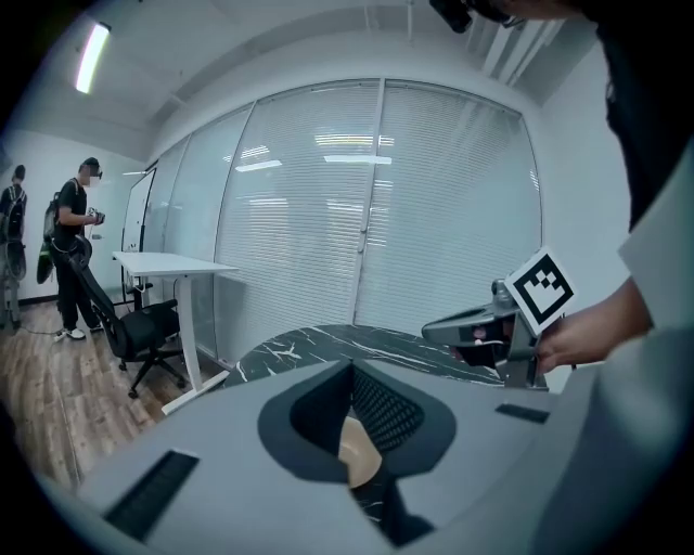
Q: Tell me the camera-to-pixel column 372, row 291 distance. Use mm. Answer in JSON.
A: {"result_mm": 841}
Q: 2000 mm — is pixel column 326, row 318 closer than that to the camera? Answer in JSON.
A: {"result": true}
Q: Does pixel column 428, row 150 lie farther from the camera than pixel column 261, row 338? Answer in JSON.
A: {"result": false}
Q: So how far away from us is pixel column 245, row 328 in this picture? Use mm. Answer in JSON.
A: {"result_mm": 1058}
